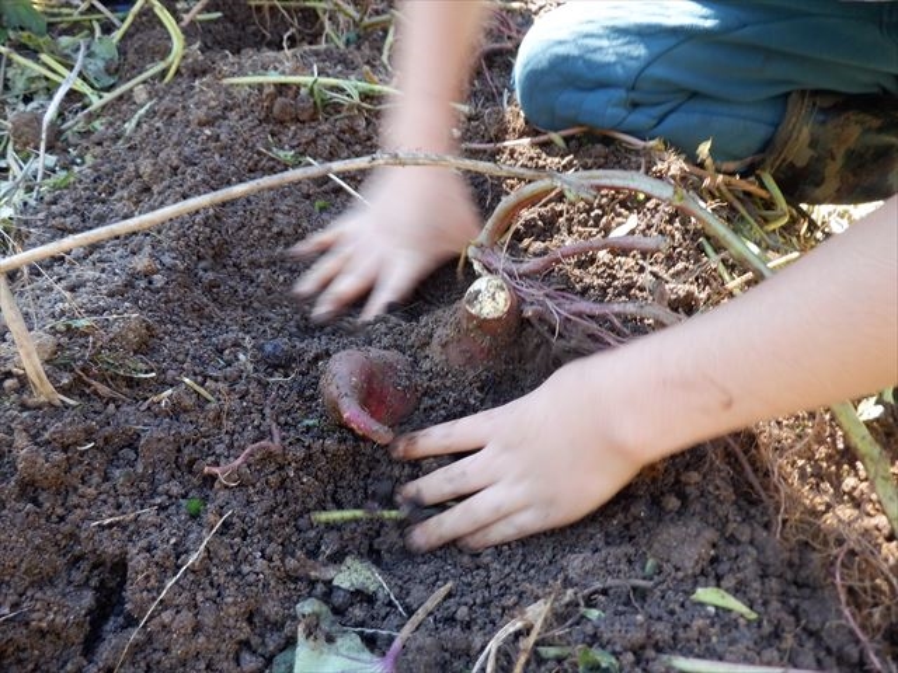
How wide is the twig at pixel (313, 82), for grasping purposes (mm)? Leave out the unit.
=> 8
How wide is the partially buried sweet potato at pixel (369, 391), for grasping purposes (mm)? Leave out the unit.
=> 49
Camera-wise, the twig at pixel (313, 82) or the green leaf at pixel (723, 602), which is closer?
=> green leaf
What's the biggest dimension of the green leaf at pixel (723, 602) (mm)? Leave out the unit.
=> 32
